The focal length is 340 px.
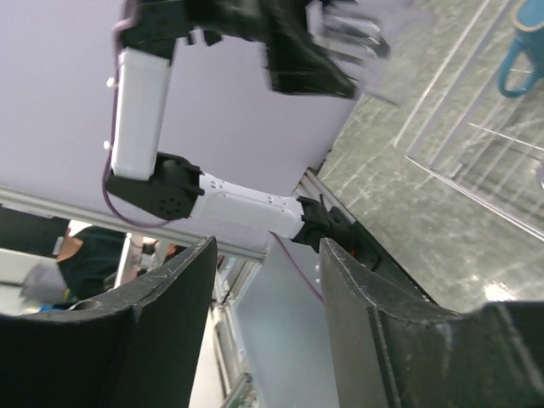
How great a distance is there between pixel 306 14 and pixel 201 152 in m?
0.574

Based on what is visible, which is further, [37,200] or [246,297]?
[246,297]

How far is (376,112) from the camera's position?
29.52 inches

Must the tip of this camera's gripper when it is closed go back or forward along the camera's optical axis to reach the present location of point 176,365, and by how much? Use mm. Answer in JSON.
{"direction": "back", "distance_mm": 57}

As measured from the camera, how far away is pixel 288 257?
889 millimetres

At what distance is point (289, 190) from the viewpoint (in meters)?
0.953

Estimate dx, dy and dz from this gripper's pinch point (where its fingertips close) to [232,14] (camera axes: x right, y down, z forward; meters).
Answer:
(-0.042, -0.210, 0.189)

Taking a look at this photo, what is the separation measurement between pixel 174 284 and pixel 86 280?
5.432 feet

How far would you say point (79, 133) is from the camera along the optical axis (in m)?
0.699

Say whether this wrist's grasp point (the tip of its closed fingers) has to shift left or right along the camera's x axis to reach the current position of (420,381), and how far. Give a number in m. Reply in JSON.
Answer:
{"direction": "right", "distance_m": 0.026}

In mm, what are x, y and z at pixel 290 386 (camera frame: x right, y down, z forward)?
(26, 403, 726)

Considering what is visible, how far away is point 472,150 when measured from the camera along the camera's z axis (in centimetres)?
52.1

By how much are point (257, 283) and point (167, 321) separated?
93.8cm

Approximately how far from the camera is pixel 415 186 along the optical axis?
1.959 ft

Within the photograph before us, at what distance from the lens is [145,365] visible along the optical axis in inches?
2.83

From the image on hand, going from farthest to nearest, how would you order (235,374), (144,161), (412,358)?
1. (235,374)
2. (144,161)
3. (412,358)

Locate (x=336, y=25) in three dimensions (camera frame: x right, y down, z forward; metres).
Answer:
(0.053, -0.163, 0.305)

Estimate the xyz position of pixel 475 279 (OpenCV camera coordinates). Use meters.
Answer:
(0.274, 0.107, 0.460)

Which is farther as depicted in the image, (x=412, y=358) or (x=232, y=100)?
(x=232, y=100)

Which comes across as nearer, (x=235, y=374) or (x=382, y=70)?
(x=382, y=70)

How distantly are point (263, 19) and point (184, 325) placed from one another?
0.279 m

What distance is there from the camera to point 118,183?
0.464 m

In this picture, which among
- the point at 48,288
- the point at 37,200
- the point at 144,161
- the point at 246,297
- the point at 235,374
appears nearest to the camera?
the point at 144,161

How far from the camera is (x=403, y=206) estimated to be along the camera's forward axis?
1.995ft

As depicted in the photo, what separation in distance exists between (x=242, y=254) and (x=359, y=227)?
15.87 inches

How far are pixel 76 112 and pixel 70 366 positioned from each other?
30.12 inches

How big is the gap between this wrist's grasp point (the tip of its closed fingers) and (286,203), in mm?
456
